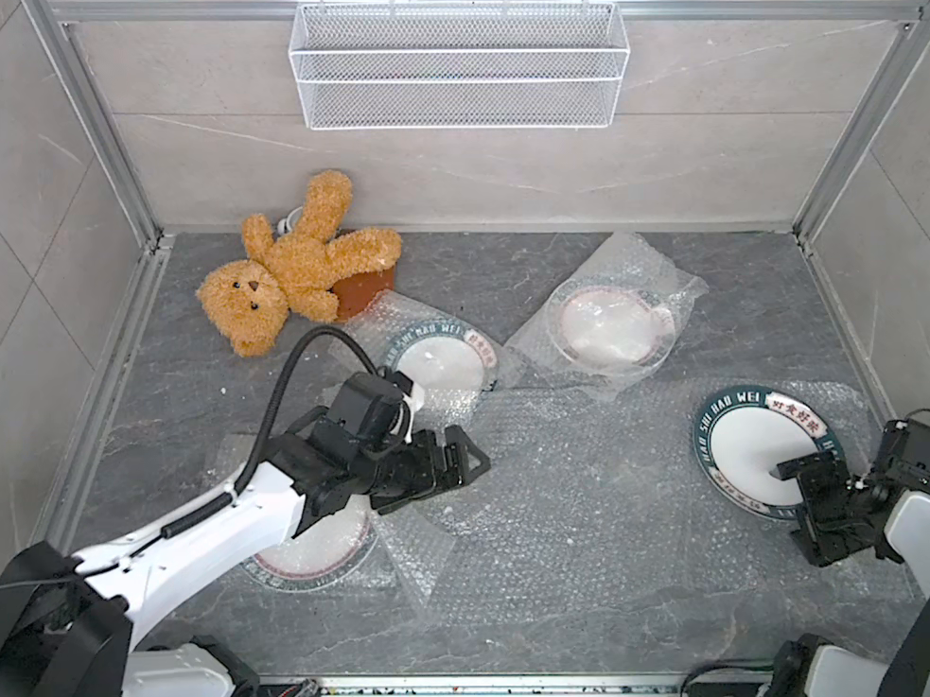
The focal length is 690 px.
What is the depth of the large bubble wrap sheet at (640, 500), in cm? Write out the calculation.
Edge pixels: (640, 377), (640, 622)
Actual span ≈ 33.3 cm
Span in pixels = 622 − 377 = 245 px
Distance = focal length × actual span / span in pixels = 690 × 33.3 / 245 = 93.8 cm
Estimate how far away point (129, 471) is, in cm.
93.9
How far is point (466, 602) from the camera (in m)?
0.831
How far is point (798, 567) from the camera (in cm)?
85.4
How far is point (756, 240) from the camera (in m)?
1.226
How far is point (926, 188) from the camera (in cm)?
97.6
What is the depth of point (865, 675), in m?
0.560
